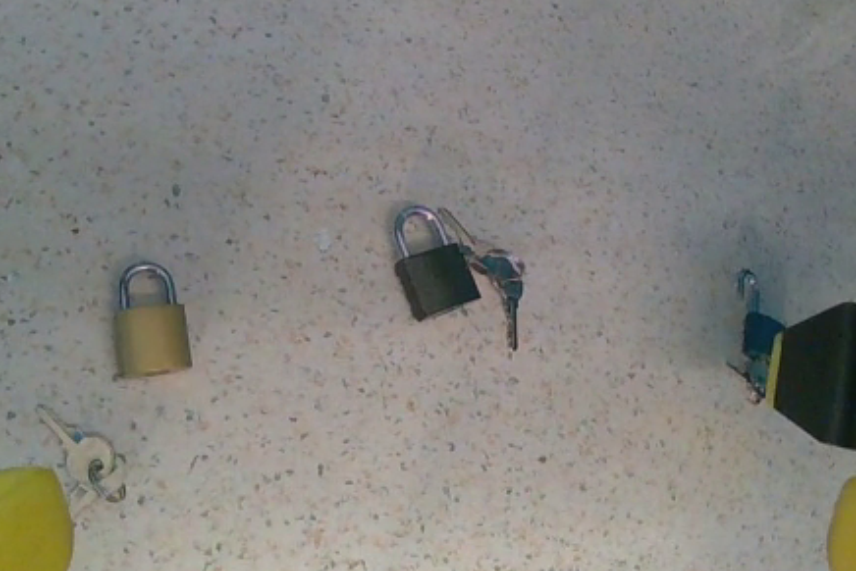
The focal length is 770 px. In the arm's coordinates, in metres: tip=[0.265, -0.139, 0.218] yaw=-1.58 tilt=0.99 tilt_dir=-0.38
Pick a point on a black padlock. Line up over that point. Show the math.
Black padlock: pixel (436, 279)
Where the gripper would land: (154, 549)
Offset right in the image ≈ 0.100 m
Offset up in the image ≈ 0.113 m
Image right, in the arm's axes = (cos(yaw), sin(yaw)) = (cos(-1.58), sin(-1.58)) = (-0.009, -1.000)
Image up, in the arm's axes = (-sin(yaw), cos(yaw)) = (1.000, -0.009)
Move = offset right * image right + offset up * image up = 0.100 * (-0.009, -1.000) + 0.113 * (1.000, -0.009) = (0.112, -0.101) m
Goal = tip + move = (0.265, -0.139) + (0.112, -0.101) = (0.377, -0.240) m
Distance to move = sqrt(0.112^2 + (-0.101)^2) = 0.151 m
Lined up already (within 0.02 m)? 0.151 >= 0.02, so no
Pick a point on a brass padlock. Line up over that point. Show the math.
Brass padlock: pixel (152, 330)
Where the gripper would land: (154, 549)
Offset right in the image ≈ -0.014 m
Offset up in the image ≈ 0.073 m
Image right, in the arm's axes = (cos(yaw), sin(yaw)) = (cos(-1.58), sin(-1.58)) = (-0.009, -1.000)
Image up, in the arm's axes = (-sin(yaw), cos(yaw)) = (1.000, -0.009)
Move = offset right * image right + offset up * image up = -0.014 * (-0.009, -1.000) + 0.073 * (1.000, -0.009) = (0.073, 0.013) m
Goal = tip + move = (0.265, -0.139) + (0.073, 0.013) = (0.338, -0.126) m
Distance to move = sqrt(0.073^2 + 0.013^2) = 0.074 m
Lined up already (within 0.02 m)? 0.074 >= 0.02, so no
